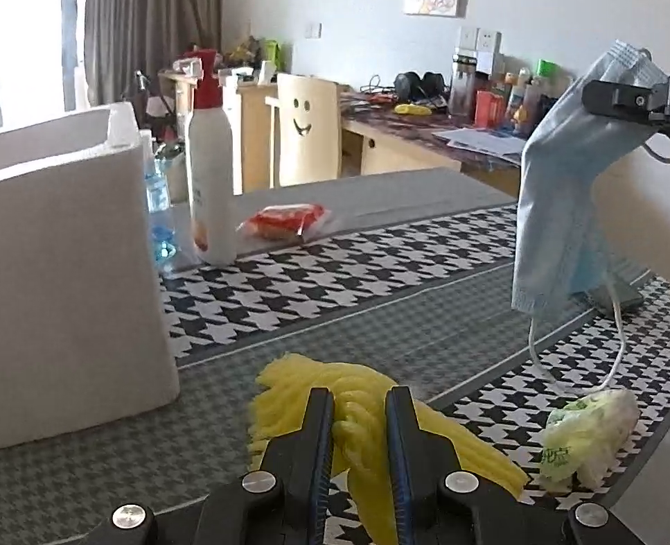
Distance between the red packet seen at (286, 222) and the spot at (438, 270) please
Around 16.2 cm.
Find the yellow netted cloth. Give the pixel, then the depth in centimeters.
(355, 411), 11.5 cm
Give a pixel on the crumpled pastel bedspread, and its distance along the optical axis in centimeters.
There isn't a crumpled pastel bedspread in this view.
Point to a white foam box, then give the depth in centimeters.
(16, 279), 16.0 cm
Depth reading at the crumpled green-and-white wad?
That's 20.4 cm.
